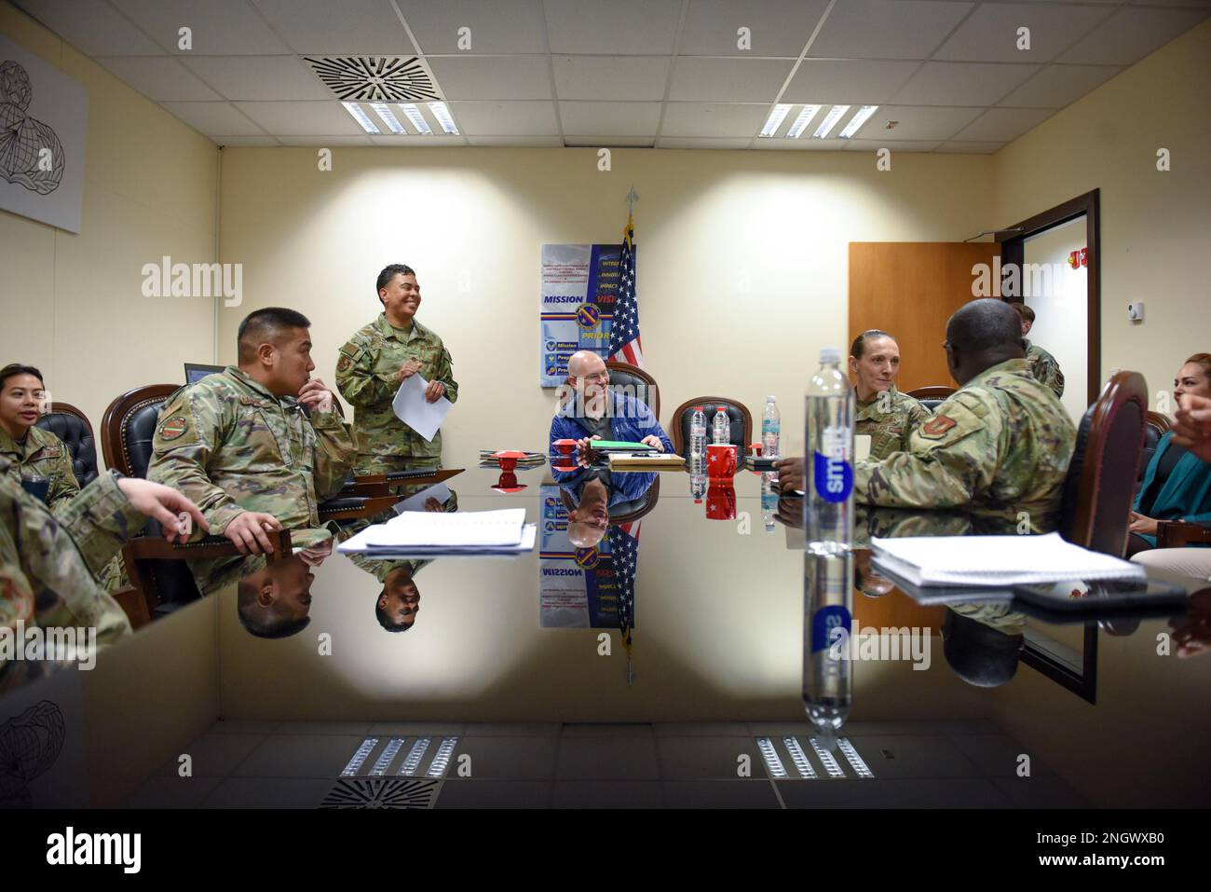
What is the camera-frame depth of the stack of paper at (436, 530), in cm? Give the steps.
Opposite edges: (336, 545), (536, 538)
Actual span parallel to the image plane ≈ 30.7 cm
Span in the image = √((536 - 336)² + (545 - 538)²) = 200 px
Focal length ≈ 700 px
Distance from the camera = focal length × actual span / span in the image = 700 × 30.7 / 200 = 107.5 cm
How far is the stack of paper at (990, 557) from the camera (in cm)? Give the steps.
Opposite edges: (879, 564), (1118, 557)
Actual span parallel to the image plane ≈ 27.8 cm
Span in the image = √((1118 - 879)² + (564 - 557)²) = 239 px
Distance from the camera = focal length × actual span / span in the image = 700 × 27.8 / 239 = 81.4 cm
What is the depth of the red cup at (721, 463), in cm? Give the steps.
Opposite edges: (721, 444), (721, 481)
Actual span parallel to the image plane ≈ 11.2 cm
Span in the image = 481 - 444 = 37 px
Distance from the camera = focal length × actual span / span in the image = 700 × 11.2 / 37 = 211.9 cm
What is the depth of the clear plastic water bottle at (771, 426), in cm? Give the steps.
Opposite edges: (771, 394), (770, 457)
Actual span parallel to the image plane ≈ 28.0 cm
Span in the image = √((771 - 770)² + (457 - 394)²) = 63 px
Distance from the camera = focal length × actual span / span in the image = 700 × 28.0 / 63 = 311.1 cm
